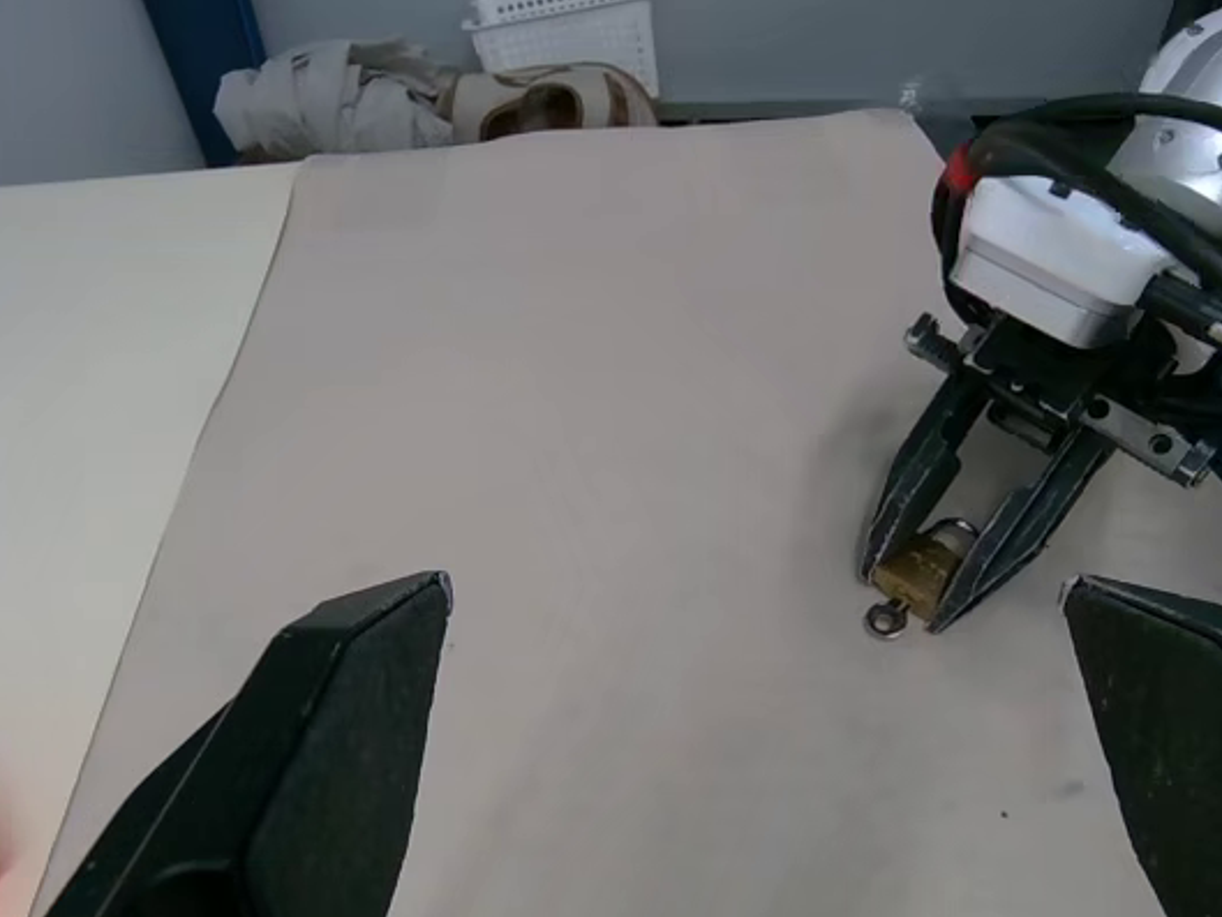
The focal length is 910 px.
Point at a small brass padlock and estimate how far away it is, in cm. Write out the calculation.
Location: (915, 578)
Edges: (887, 560), (943, 591)
Size in pixels = √((943 - 887)² + (591 - 560)²) = 64 px
Actual size ≈ 2.0 cm
Distance = focal length × actual size / size in pixels = 910 × 2.0 / 64 = 28.4 cm
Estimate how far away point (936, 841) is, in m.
0.24
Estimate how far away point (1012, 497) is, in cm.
27.5
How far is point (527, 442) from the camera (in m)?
0.36
